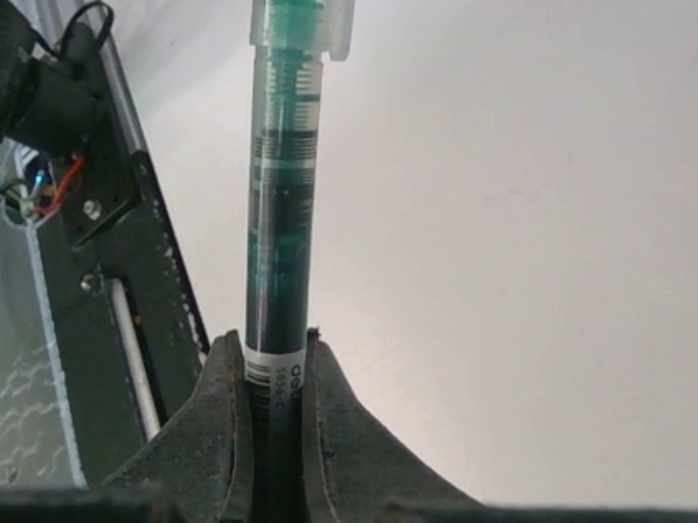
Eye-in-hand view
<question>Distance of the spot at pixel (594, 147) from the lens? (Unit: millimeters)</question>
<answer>347 mm</answer>
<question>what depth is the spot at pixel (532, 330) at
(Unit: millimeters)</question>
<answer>338 mm</answer>
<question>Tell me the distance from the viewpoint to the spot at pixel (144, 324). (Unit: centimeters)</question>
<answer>46.3 cm</answer>
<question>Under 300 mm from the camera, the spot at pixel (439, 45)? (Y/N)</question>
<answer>N</answer>
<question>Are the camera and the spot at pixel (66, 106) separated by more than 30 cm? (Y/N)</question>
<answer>Y</answer>
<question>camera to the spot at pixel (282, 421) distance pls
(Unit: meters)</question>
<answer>0.097 m</answer>
